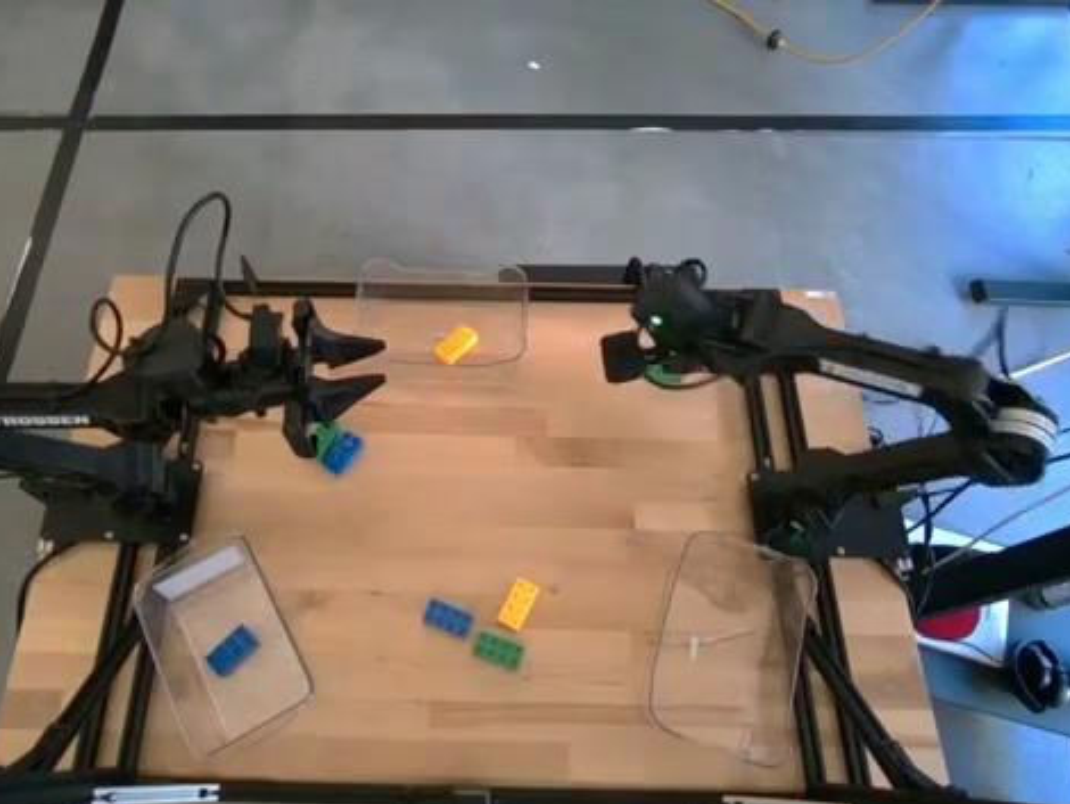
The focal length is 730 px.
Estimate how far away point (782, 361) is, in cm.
74.5
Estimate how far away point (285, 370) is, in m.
0.729
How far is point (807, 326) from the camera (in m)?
0.742
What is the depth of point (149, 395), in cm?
75.1
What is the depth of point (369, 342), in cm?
76.2
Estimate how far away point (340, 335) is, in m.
0.767
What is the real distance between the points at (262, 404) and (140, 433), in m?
0.132
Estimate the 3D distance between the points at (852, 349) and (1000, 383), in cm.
13.6
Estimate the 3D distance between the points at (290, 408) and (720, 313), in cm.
46.7
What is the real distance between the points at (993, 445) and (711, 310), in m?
0.289
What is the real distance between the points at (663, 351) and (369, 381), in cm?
38.3
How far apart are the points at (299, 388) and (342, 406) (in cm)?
4.9
